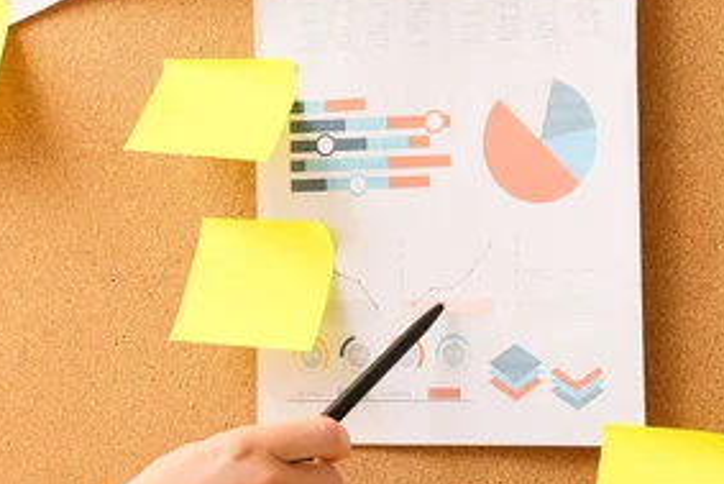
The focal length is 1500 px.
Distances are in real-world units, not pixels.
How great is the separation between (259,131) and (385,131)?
0.21 feet

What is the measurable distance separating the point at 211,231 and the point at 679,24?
0.27 metres

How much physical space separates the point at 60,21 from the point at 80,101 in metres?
0.05

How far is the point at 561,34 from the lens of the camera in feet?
2.46

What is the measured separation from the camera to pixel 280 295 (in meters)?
0.78

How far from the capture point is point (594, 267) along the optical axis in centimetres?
74

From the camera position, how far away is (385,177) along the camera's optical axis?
78cm

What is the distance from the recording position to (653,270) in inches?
29.2

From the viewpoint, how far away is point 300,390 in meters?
0.79

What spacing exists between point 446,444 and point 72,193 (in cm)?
25

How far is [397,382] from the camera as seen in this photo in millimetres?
776

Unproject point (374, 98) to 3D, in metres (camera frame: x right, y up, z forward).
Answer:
(0.01, 0.07, 0.78)

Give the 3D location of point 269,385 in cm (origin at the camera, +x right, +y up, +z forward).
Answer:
(-5, -8, 80)

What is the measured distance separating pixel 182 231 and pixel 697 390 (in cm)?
29

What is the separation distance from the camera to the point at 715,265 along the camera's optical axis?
73cm

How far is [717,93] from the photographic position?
0.73 metres

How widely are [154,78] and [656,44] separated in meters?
0.27

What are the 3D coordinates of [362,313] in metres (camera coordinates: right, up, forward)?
(0.00, -0.04, 0.78)
